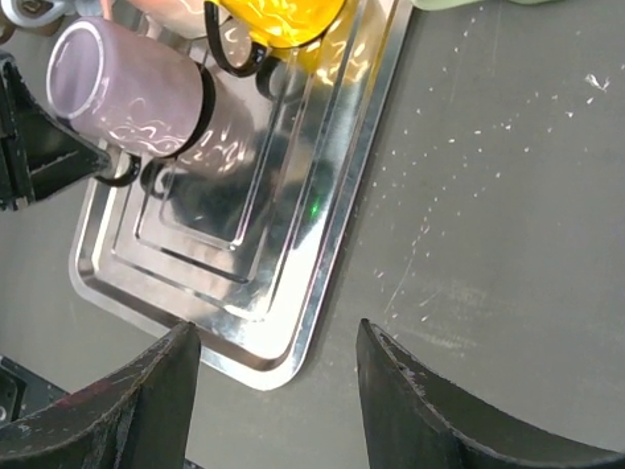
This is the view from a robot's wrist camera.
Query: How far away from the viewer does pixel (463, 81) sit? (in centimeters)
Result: roughly 33.1 centimeters
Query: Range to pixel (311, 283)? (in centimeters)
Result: roughly 35.8 centimeters
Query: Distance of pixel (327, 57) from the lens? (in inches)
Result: roughly 14.9 inches
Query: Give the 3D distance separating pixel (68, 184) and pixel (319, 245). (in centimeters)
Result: roughly 19.1 centimeters
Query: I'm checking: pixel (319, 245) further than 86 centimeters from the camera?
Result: no
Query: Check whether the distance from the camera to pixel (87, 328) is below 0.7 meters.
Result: yes
